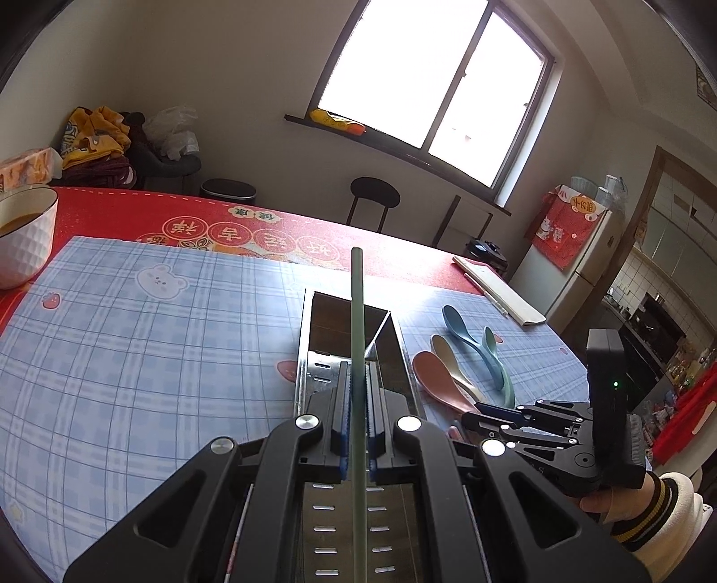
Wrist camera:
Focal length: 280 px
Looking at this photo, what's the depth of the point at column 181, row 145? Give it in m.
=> 0.695 m
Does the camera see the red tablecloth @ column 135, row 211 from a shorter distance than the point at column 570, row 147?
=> Yes
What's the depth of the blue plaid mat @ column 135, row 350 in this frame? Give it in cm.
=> 16.9 cm
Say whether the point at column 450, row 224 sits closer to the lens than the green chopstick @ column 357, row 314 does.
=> No
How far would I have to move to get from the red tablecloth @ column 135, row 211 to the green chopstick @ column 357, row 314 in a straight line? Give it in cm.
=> 43.7 cm
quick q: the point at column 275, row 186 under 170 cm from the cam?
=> Yes
